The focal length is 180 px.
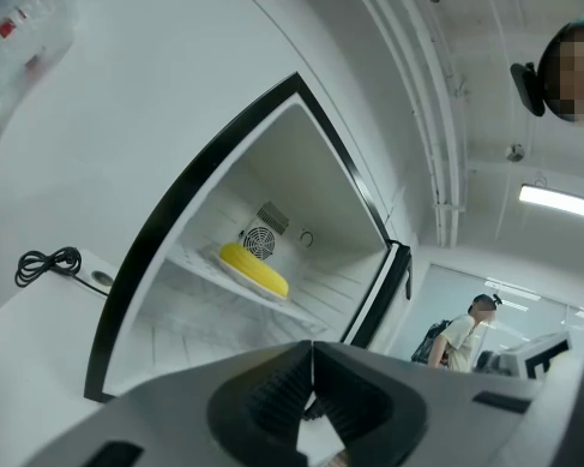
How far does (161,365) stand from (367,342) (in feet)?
1.250

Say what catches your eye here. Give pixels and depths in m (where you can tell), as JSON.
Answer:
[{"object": "corn", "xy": [252, 269], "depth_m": 0.305}, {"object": "person", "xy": [462, 334]}]

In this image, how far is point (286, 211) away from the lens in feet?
1.533

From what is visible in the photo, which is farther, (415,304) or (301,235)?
(415,304)

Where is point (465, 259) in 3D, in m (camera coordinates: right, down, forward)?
(2.751, 0.355, 2.099)

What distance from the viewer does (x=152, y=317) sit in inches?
11.64

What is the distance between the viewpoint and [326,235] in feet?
1.687

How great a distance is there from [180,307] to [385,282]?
0.460 meters

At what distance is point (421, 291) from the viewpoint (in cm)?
232.7

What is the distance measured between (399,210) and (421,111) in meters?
1.101

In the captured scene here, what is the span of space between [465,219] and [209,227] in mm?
3605

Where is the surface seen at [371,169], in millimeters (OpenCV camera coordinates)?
(674, -568, 1455)

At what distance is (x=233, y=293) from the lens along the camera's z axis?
41.2 cm

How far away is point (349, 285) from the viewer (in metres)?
0.406

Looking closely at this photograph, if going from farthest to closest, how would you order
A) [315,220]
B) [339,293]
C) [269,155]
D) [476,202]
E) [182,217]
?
1. [476,202]
2. [315,220]
3. [339,293]
4. [269,155]
5. [182,217]

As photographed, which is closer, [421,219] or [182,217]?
[182,217]

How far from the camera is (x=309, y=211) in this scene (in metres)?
0.449

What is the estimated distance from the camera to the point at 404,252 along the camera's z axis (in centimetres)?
38.0
